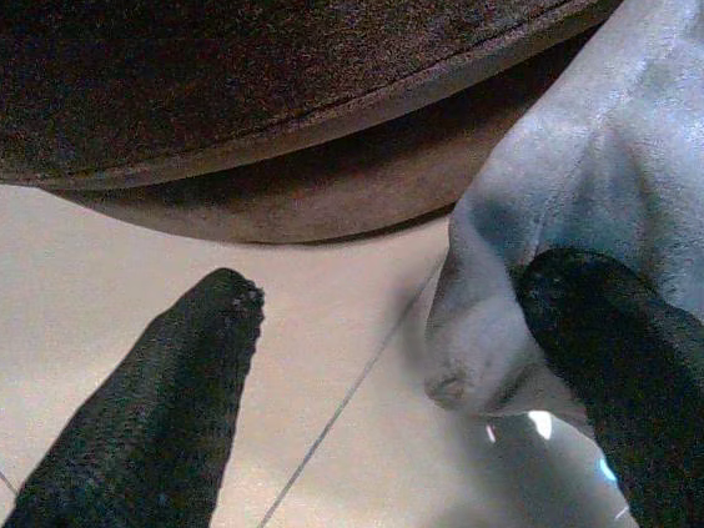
What's the depth to the spot at pixel (400, 461)?
Answer:
35.0 cm
please estimate depth for the spot at pixel (366, 235)
Answer:
39.5 cm
Which object has the greater depth, the spot at pixel (160, 400) or the spot at pixel (551, 165)?
Answer:
the spot at pixel (551, 165)
Which has more distance from the camera: the spot at pixel (136, 420) or the spot at pixel (214, 317)?
Answer:
the spot at pixel (214, 317)
